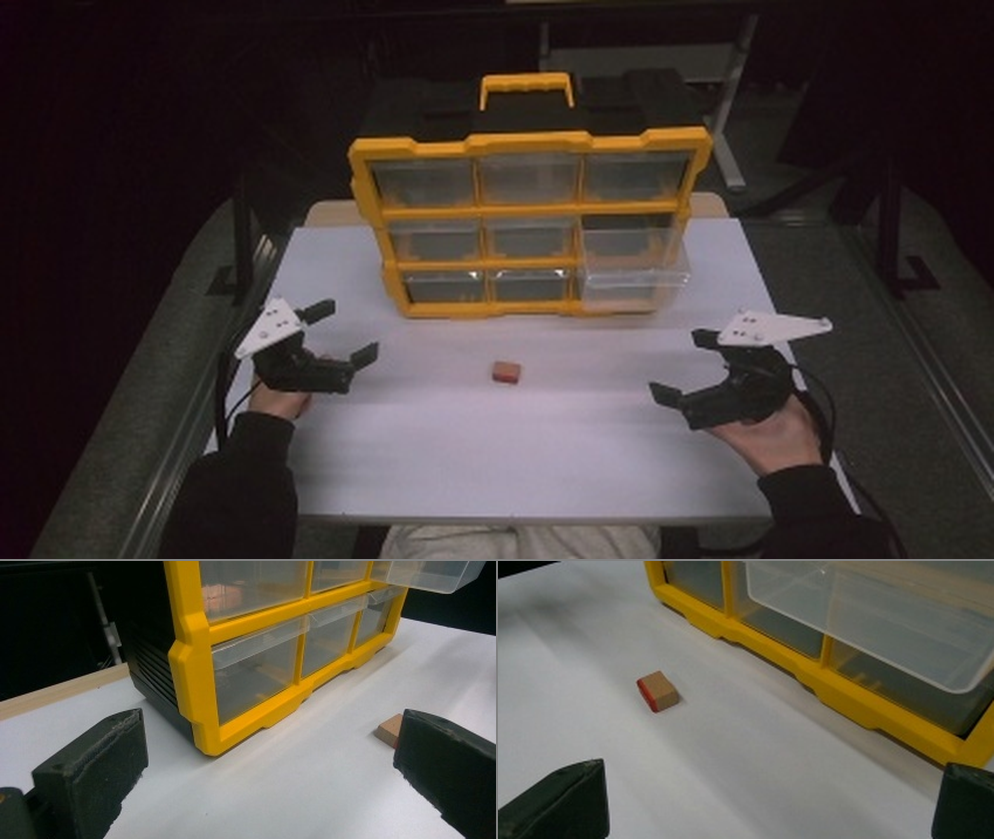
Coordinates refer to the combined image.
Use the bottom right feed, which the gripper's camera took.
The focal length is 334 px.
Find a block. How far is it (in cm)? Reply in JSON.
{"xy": [657, 691], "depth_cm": 29.1}
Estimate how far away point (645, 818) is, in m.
0.23
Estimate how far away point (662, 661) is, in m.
0.34
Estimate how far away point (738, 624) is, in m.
0.34
